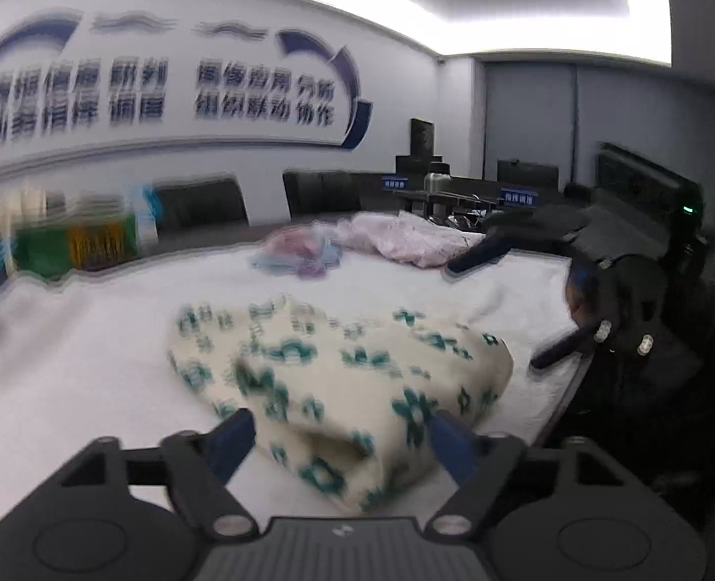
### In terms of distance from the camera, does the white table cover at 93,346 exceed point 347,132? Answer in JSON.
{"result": false}

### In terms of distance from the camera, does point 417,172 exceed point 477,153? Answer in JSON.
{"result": false}

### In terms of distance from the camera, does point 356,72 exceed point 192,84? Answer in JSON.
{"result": true}

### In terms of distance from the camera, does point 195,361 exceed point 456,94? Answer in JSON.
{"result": false}

